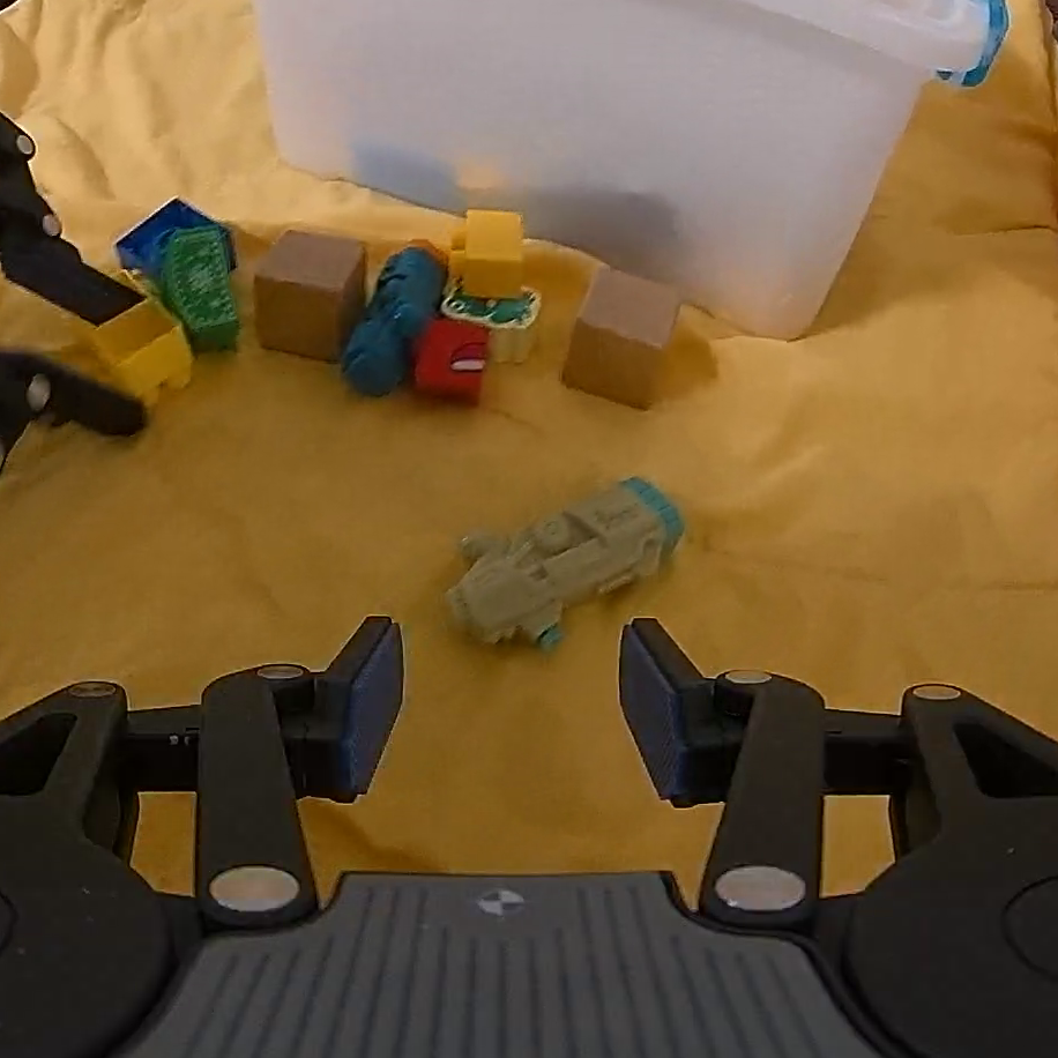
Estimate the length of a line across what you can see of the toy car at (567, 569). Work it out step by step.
Real size ≈ 6.4 cm
Endpoints: (452, 614), (685, 525)
Apparent size = √((685 − 452)² + (614 − 525)²) = 249 px
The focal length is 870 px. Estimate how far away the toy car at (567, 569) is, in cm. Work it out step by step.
Distance = focal length × real size ÷ apparent size = 870 × 6.4 ÷ 249 = 22.4 cm
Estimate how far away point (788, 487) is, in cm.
24.6
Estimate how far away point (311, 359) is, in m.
0.271
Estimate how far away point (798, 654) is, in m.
0.209
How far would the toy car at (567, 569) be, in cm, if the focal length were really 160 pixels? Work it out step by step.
Distance = focal length × real size ÷ apparent size = 160 × 6.4 ÷ 249 = 4.1 cm
